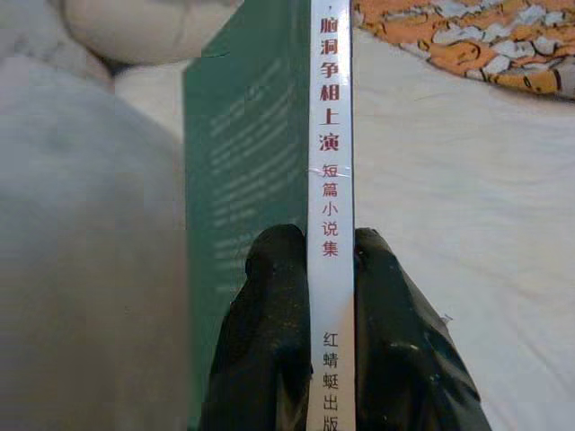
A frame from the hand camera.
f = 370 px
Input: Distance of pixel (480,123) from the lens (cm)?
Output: 59.1 cm
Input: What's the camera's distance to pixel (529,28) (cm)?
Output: 89.0 cm
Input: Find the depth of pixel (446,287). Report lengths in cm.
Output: 34.7 cm
